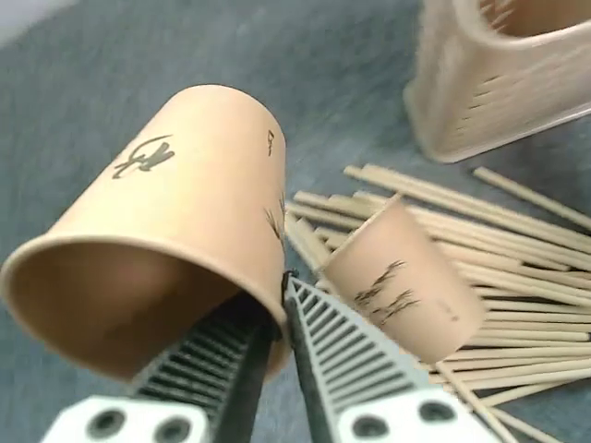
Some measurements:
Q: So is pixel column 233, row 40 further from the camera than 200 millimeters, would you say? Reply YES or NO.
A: YES.
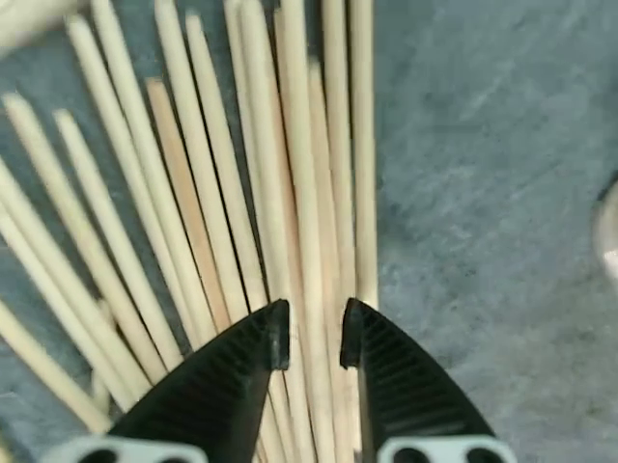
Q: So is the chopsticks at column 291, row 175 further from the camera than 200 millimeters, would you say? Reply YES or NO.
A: NO.
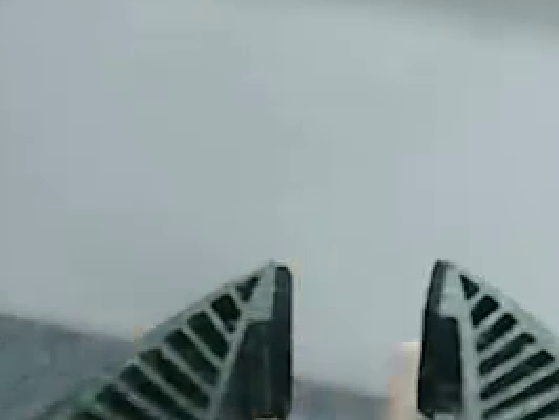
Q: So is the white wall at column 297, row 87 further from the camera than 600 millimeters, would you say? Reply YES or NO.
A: NO.
